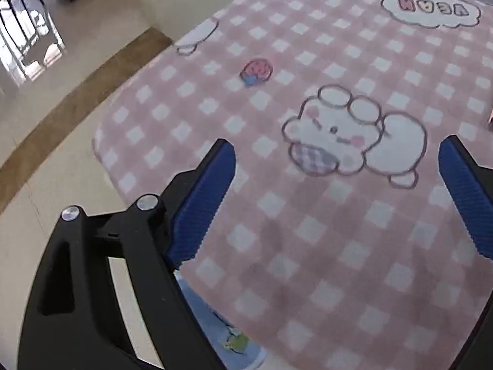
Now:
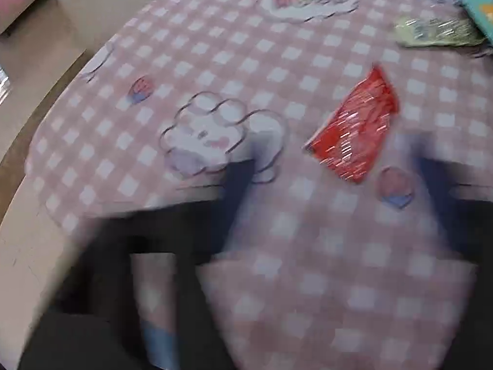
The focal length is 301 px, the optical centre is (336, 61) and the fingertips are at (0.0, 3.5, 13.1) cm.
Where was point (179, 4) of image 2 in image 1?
out of view
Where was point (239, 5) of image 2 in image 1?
[362, 1]
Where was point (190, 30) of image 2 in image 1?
[312, 19]
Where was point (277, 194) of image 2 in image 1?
[417, 200]
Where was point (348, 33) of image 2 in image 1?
[475, 46]
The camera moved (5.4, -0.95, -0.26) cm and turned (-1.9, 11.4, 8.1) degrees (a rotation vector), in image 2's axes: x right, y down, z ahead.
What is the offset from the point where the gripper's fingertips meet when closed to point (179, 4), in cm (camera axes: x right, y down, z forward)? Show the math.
In image 1: out of view, so can't triangulate
Depth by eye: about 27.0 cm
Right of the camera: about -15.8 cm
Down from the camera: about -5.7 cm
Offset = (right, down, depth) - fingertips = (-15.8, -5.7, 27.0) - (0.0, 3.5, 13.1) = (-15.8, -9.2, 13.9) cm
Between the fingers? no
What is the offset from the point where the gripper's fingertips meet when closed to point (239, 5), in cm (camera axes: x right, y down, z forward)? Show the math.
In image 1: (362, 1)
Lens distortion: too large to triangulate
Depth by eye: about 27.2 cm
Right of the camera: about -9.3 cm
Down from the camera: about -5.3 cm
Offset = (right, down, depth) - fingertips = (-9.3, -5.3, 27.2) - (0.0, 3.5, 13.1) = (-9.3, -8.8, 14.1) cm
Between the fingers? no
